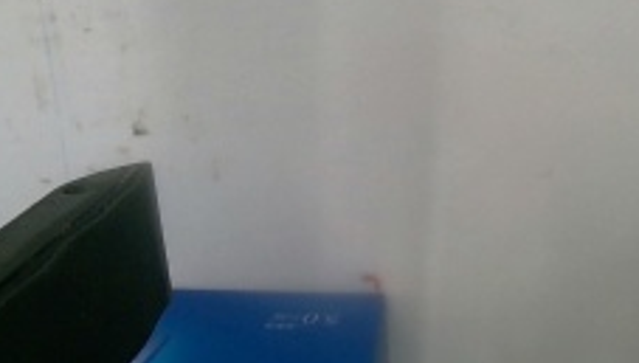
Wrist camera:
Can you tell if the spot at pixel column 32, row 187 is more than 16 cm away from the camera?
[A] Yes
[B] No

[A]

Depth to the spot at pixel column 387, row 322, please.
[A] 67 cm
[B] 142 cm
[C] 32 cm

[C]

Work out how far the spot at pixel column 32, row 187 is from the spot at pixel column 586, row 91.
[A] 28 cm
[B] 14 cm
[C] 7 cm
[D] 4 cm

[A]

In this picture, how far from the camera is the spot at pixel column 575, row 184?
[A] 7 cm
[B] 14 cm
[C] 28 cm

[C]

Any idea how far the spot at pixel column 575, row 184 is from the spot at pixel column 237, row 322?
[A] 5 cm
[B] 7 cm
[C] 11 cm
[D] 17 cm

[D]

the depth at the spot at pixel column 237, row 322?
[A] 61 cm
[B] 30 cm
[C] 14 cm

[B]

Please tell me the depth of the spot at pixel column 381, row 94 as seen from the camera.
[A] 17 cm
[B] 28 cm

[B]

